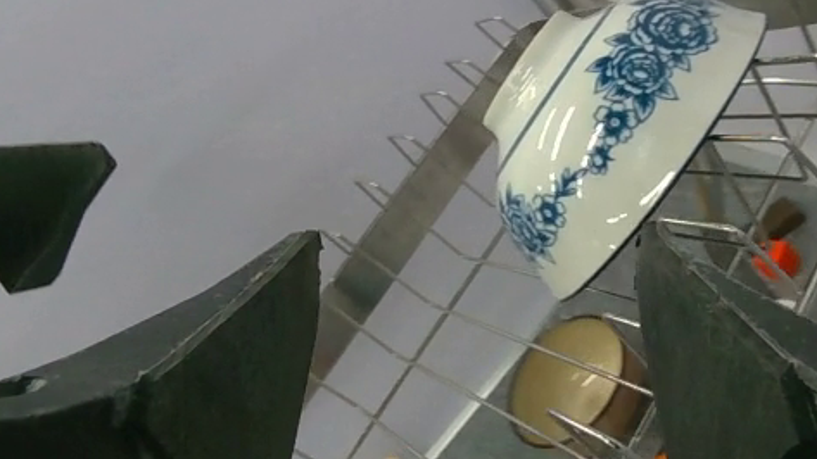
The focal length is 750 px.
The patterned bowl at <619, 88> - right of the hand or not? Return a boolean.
true
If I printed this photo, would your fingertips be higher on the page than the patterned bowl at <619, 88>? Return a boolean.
false
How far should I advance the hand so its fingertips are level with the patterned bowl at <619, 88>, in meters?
0.069
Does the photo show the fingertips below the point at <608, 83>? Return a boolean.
true
